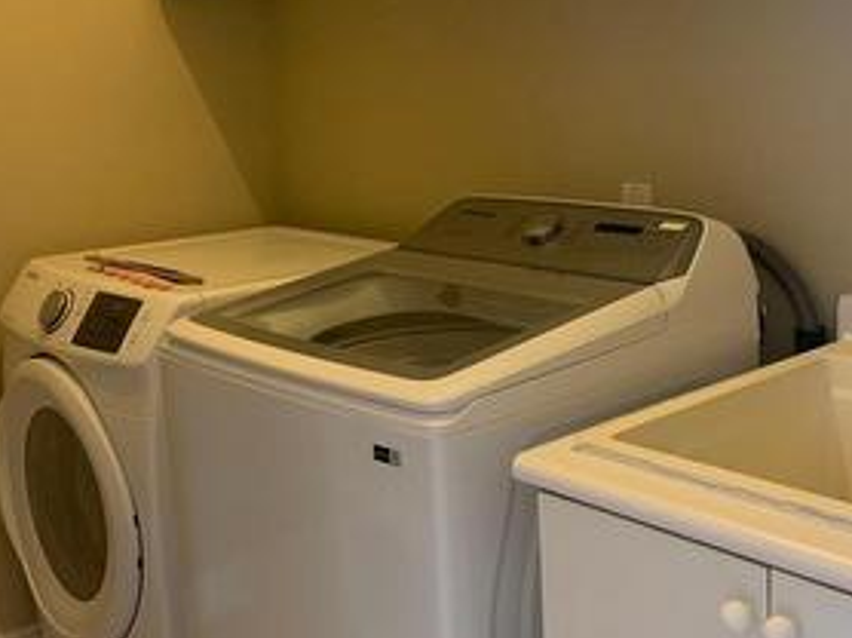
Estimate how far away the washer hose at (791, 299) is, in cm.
190.1
